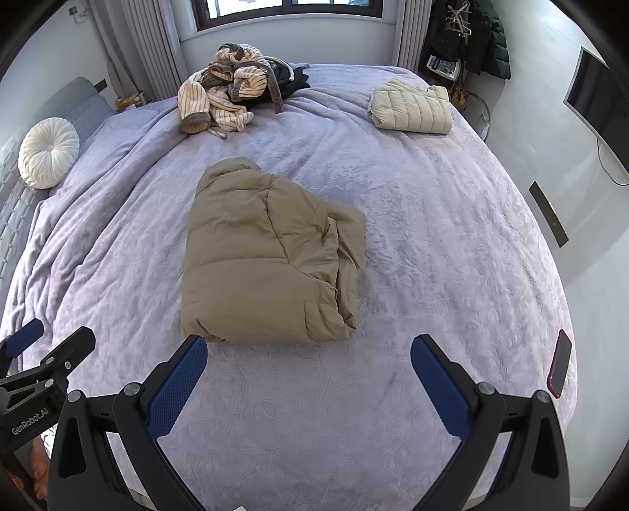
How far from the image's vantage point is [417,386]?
305mm

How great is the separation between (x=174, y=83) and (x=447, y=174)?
1.758m

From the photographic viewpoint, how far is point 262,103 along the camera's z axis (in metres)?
0.758

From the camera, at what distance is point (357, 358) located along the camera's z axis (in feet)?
1.093

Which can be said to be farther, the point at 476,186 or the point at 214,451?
the point at 476,186

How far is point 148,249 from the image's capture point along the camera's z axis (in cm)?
44.4

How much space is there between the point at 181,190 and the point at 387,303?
53.9 centimetres

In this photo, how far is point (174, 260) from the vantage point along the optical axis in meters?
0.420

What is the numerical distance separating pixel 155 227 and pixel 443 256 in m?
0.612

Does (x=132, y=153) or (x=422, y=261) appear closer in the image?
(x=422, y=261)

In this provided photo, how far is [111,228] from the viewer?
505 millimetres

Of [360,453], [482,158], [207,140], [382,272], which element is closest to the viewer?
[360,453]

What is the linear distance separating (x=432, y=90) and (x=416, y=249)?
0.633 metres

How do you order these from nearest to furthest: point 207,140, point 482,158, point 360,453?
point 360,453
point 482,158
point 207,140

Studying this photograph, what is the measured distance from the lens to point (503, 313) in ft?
1.098

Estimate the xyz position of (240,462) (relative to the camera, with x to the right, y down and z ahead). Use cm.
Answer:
(-10.0, 29.2, 26.7)

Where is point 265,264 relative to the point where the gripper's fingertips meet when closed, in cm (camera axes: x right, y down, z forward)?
(-5.5, -4.2, 18.4)

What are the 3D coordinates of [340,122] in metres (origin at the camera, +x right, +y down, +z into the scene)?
(0.097, -0.423, 0.604)

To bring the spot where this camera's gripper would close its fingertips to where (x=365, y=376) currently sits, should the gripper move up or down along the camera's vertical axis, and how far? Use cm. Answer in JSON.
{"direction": "down", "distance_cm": 12.1}

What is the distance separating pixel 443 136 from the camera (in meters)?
0.556

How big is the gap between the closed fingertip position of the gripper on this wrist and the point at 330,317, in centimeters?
18.0

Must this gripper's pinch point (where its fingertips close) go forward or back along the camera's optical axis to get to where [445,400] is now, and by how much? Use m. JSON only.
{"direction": "back", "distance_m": 0.051}

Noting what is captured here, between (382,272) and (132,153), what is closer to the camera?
(382,272)

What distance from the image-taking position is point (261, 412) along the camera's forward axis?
304 mm

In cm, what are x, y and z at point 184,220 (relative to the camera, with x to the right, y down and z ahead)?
(-27.0, -10.6, 47.9)

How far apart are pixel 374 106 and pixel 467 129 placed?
0.327 meters

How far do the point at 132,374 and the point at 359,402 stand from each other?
15.34 inches
